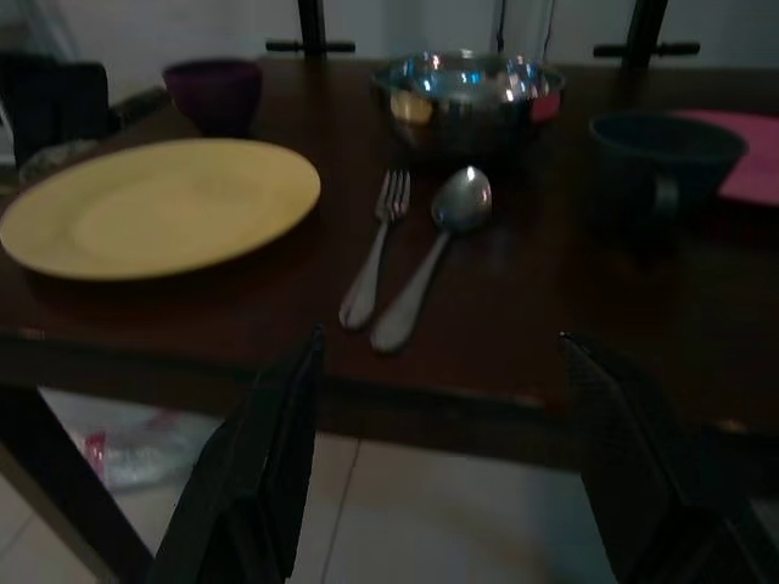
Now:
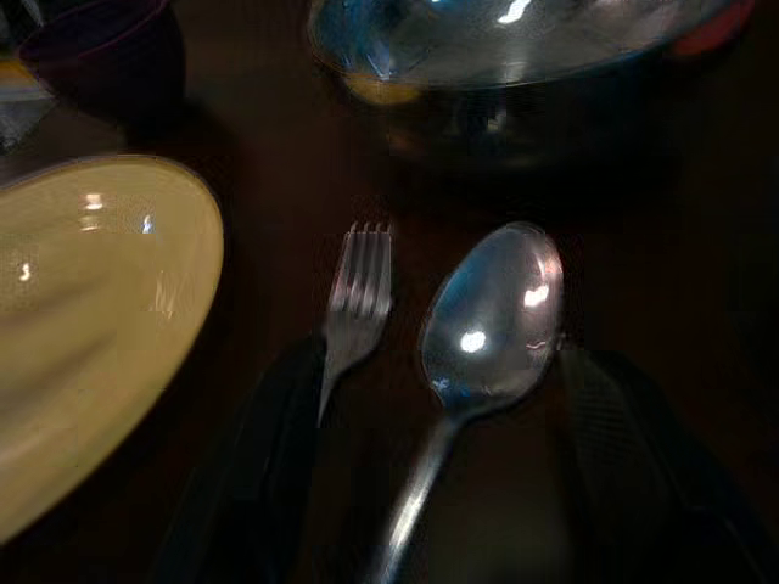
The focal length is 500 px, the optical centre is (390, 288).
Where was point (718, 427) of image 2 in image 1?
[532, 229]
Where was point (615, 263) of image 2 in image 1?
[492, 191]
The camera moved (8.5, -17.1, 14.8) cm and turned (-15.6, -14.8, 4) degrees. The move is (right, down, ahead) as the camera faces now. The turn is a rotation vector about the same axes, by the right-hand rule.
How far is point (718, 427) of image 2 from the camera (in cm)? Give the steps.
Same point in image 1: (532, 229)
Lens distortion: small
Corrected for the turn = (532, 229) rotated by (15.6, 14.8, -4) degrees = (695, 47)
Disparity in y = 47 - 427 = -380 px
Pixels from centre = 47 - 288 = -241 px
Depth = (focal length × move down - pixels from centre × move ahead) / disparity = (500 × (-17.1) - (-241) × 14.8) / (-380) = (-8550 - (-3566.8)) / (-380) = -4983.2 / (-380) = 13.1 cm
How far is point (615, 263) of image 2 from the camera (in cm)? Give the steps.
Same point in image 1: (492, 191)
Lens distortion: small
Corrected for the turn = (492, 191) rotated by (15.6, 14.8, -4) degrees = (644, 5)
Disparity in y = 5 - 263 = -258 px
Pixels from centre = 5 - 288 = -283 px
Depth = (focal length × move down - pixels from centre × move ahead) / disparity = (500 × (-17.1) - (-283) × 14.8) / (-258) = (-8550 - (-4188.4)) / (-258) = -4361.6 / (-258) = 16.9 cm
